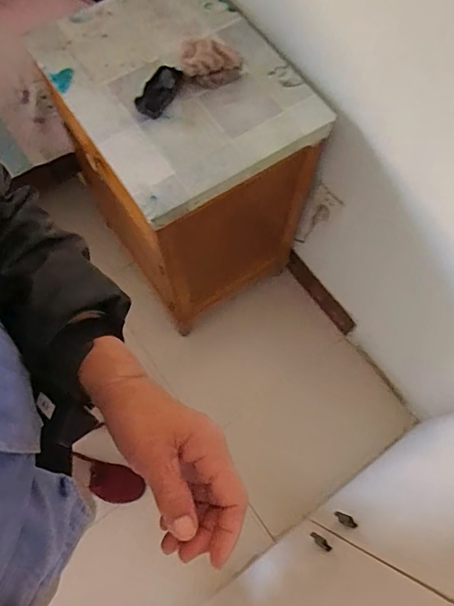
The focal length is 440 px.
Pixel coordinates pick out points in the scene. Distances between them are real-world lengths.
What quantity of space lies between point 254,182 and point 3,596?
2.936 feet

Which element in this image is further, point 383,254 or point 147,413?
point 383,254

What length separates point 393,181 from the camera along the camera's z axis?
1010mm

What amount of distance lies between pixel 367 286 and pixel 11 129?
1087 millimetres

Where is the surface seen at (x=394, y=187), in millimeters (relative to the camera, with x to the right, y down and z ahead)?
(386, -266, 1022)

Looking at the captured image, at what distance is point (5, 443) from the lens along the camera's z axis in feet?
0.90

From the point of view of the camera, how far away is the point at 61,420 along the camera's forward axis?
35.3cm

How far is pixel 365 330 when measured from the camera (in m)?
1.36

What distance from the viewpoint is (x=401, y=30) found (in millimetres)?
619

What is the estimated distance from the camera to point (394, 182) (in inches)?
39.73

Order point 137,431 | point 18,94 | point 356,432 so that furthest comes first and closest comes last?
point 356,432 > point 18,94 > point 137,431

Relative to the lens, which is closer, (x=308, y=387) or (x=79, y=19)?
(x=79, y=19)

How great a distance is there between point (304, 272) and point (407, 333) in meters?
0.35

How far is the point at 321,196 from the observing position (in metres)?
1.04

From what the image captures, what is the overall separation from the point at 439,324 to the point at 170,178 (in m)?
0.84

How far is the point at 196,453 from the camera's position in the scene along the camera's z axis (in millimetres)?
295

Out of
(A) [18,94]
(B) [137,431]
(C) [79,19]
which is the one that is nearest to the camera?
(B) [137,431]

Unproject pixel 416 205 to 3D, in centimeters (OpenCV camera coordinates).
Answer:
(43.7, -22.5, 102.7)

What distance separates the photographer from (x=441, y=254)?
1.09m

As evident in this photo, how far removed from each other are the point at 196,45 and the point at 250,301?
87.1cm

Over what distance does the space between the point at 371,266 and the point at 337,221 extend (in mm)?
162

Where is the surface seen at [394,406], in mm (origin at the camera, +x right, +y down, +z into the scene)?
(507, 313, 1342)
